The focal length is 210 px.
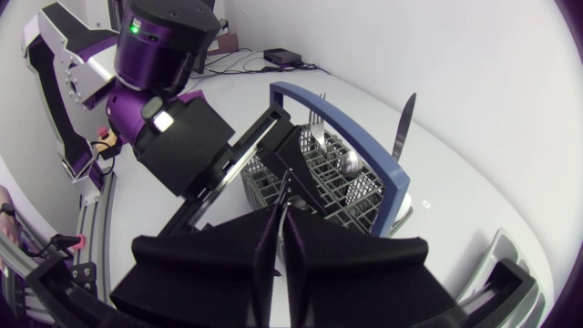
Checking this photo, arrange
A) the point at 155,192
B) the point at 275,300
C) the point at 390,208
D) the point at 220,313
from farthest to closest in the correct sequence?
the point at 155,192 → the point at 275,300 → the point at 390,208 → the point at 220,313

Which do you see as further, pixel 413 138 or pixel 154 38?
pixel 413 138

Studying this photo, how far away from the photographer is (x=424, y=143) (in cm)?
48.8

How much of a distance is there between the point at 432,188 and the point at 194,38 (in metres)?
0.49

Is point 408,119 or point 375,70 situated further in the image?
point 375,70

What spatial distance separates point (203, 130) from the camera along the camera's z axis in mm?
87

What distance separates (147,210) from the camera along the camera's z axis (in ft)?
1.15

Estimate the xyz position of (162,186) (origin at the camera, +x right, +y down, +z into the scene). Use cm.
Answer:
(-26.7, 7.3, 40.1)

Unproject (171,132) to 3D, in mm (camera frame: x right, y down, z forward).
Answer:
(-48, -9, 80)

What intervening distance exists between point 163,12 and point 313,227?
0.12m

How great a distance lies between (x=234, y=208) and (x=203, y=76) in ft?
2.79

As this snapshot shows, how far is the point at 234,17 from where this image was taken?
1876 millimetres

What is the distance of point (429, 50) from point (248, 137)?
61.0cm

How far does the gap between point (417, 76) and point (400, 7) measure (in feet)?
0.77

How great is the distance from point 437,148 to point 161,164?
2.066 ft

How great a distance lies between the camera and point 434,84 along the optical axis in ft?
1.54

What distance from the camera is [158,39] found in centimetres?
8.3

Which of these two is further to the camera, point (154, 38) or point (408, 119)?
point (408, 119)

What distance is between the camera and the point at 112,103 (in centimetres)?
10.9

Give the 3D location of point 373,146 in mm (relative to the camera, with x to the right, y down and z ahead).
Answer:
(68, -6, 146)

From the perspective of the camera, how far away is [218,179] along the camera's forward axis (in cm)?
13.1

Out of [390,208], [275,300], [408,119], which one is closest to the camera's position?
[390,208]

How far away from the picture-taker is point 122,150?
510mm
